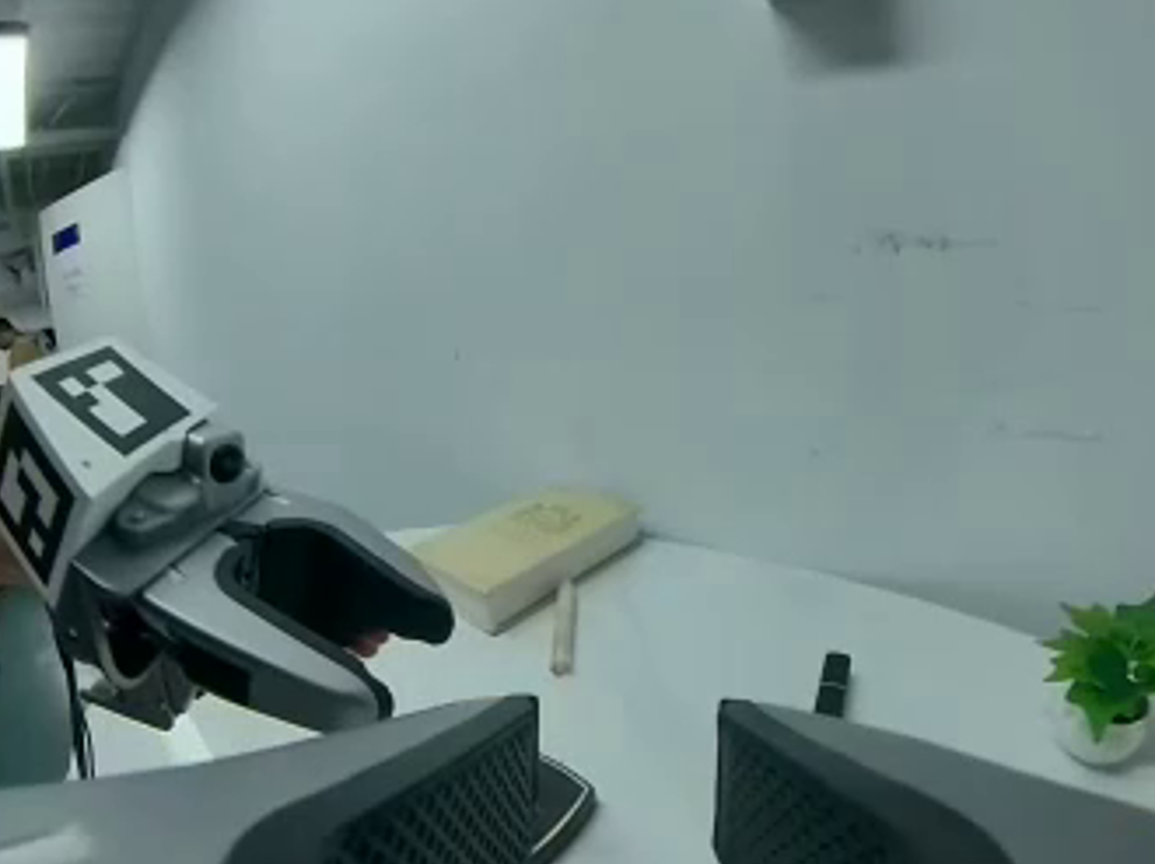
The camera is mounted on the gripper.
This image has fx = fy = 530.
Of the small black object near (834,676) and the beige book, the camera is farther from the beige book.
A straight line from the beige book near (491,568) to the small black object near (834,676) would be 31.4 centimeters long.
